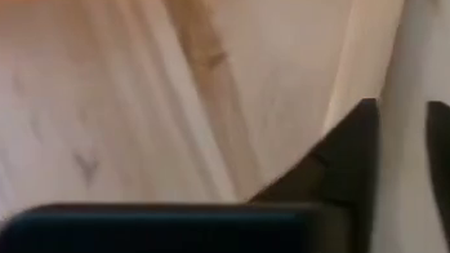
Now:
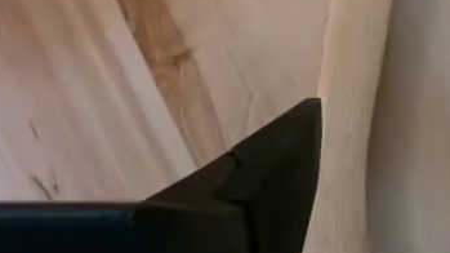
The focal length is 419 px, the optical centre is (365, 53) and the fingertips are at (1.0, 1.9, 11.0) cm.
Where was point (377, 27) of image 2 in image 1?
[384, 46]
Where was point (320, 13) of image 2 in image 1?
[336, 32]
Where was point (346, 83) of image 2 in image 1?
[355, 91]
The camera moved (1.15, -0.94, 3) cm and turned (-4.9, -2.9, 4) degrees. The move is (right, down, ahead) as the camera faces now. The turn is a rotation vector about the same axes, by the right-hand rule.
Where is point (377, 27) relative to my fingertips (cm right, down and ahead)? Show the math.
Same point in image 1: (384, 46)
Lens distortion: small
Without the rotation = (384, 46) rotated by (4.9, 2.9, -4) degrees = (404, 8)
Disparity in x = 404 - 377 = 27 px
Pixels from centre = 404 - 365 = 39 px
Depth = (focal length * move right - pixels from centre * move ahead) / disparity = (419 * 1.15 - 39 * 3) / 27 = (481.85 - 117) / 27 = 364.85 / 27 = 13.5 cm
Right of the camera = (x - centre x) * depth / focal length = (377 - 365) * 13.5 / 419 = 0.4 cm
Down from the camera = (y - centre y) * depth / focal length = (27 - 53) * 13.5 / 419 = -0.8 cm
From the fingertips = (right, down, depth) - fingertips = (0.4, -0.8, 13.5) - (1.0, 1.9, 11.0) = (-0.6, -2.7, 2.5) cm
Between the fingers? no
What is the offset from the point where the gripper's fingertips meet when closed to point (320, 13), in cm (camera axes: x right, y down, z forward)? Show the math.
Same point in image 1: (336, 32)
Lens distortion: small
Without the rotation = (336, 32) rotated by (4.9, 2.9, -4) degrees = (354, -3)
Disparity in x = 354 - 320 = 34 px
Pixels from centre = 354 - 365 = -11 px
Depth = (focal length * move right - pixels from centre * move ahead) / disparity = (419 * 1.15 - (-11) * 3) / 34 = (481.85 - (-33)) / 34 = 514.85 / 34 = 15.1 cm
Right of the camera = (x - centre x) * depth / focal length = (320 - 365) * 15.1 / 419 = -1.6 cm
Down from the camera = (y - centre y) * depth / focal length = (13 - 53) * 15.1 / 419 = -1.4 cm
From the fingertips = (right, down, depth) - fingertips = (-1.6, -1.4, 15.1) - (1.0, 1.9, 11.0) = (-2.6, -3.3, 4.1) cm
Between the fingers? no
